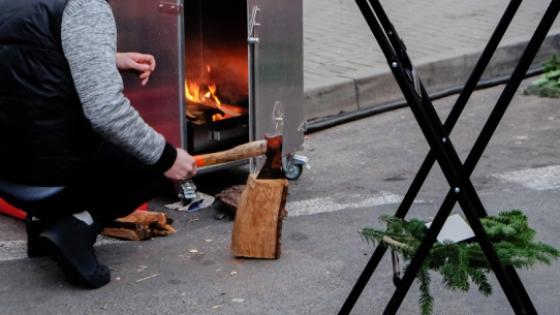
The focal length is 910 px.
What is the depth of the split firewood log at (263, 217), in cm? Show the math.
Opposite edges: (265, 179), (255, 259)
Real size: about 33.3 cm
Size in pixels = sqrt((265 - 255)^2 + (259 - 179)^2) = 81 px
Depth = focal length * real size / size in pixels = 910 * 33.3 / 81 = 374.1 cm
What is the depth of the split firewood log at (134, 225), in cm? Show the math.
Opposite edges: (102, 233), (171, 219)
Real size: about 31.8 cm
Size in pixels = sqrt((171 - 102)^2 + (233 - 219)^2) = 70 px
Depth = focal length * real size / size in pixels = 910 * 31.8 / 70 = 413.4 cm
